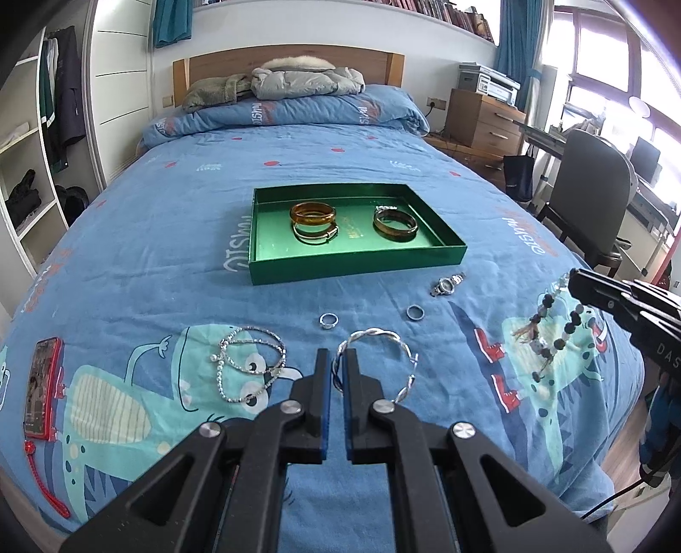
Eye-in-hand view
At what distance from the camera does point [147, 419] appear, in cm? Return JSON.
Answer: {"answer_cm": 18.1}
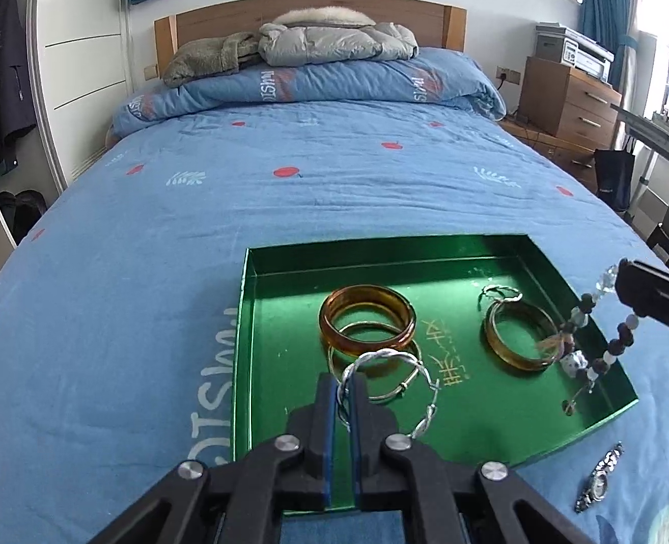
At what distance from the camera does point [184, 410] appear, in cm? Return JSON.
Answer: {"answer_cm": 18.7}
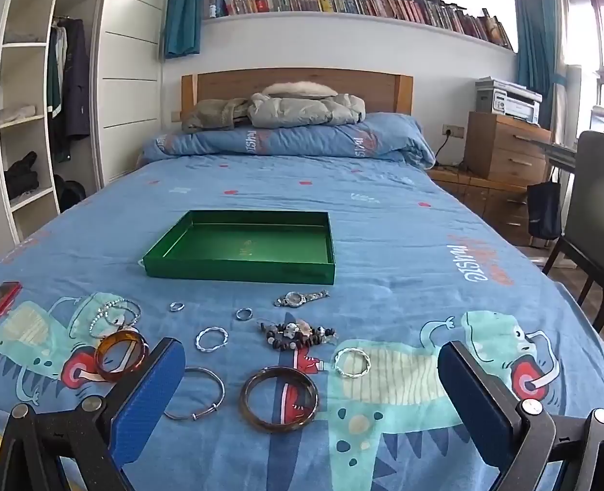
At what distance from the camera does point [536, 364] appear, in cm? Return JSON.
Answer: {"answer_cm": 26.1}
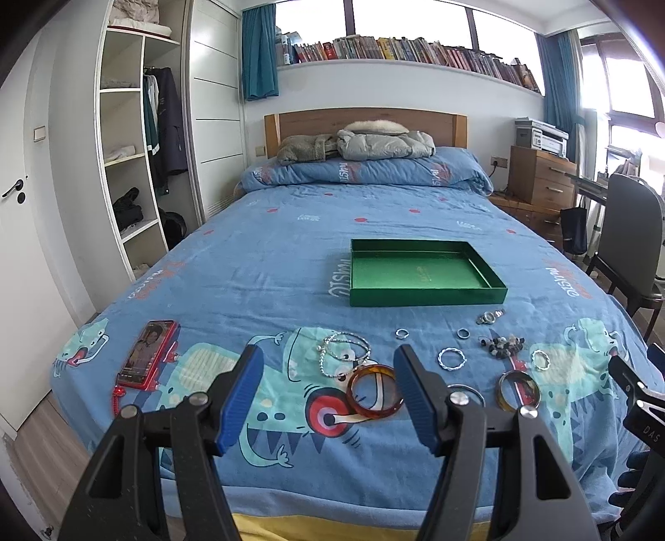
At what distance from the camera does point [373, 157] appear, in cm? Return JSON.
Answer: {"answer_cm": 133.0}
